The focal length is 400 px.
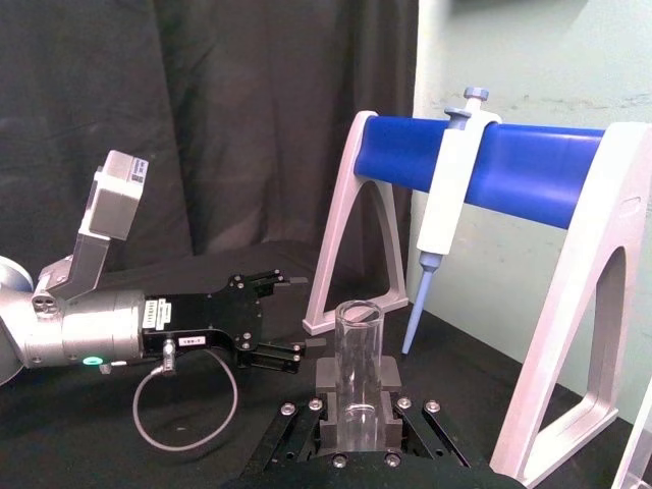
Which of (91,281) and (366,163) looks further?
(366,163)

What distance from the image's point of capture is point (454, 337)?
0.521m

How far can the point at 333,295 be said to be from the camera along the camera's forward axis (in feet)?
2.064

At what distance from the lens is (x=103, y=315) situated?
11.88 inches

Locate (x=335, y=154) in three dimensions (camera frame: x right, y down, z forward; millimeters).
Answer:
(21, -188, 828)

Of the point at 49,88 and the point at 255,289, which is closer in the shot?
the point at 255,289

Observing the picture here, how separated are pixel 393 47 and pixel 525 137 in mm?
595

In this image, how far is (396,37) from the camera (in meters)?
0.797

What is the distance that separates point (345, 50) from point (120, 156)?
645mm

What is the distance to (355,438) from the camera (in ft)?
0.460

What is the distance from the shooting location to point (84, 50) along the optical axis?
559 mm

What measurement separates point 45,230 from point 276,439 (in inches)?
25.67

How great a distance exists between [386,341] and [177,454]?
27.8 cm

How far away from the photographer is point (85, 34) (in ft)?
1.813

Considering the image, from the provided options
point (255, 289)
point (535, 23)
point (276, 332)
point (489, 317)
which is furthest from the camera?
point (489, 317)

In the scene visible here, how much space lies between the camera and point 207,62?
66.3cm

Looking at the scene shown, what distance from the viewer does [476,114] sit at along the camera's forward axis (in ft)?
1.034

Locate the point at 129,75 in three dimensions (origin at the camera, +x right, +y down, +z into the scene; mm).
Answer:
(-293, -254, 597)

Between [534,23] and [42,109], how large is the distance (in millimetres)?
758

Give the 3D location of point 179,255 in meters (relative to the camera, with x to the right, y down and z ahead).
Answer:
(-0.268, 0.018, 0.737)

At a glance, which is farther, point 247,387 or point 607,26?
point 607,26

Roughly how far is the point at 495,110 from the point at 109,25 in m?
0.642

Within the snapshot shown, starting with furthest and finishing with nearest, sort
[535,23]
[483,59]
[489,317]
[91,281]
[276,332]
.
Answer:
1. [489,317]
2. [483,59]
3. [535,23]
4. [276,332]
5. [91,281]
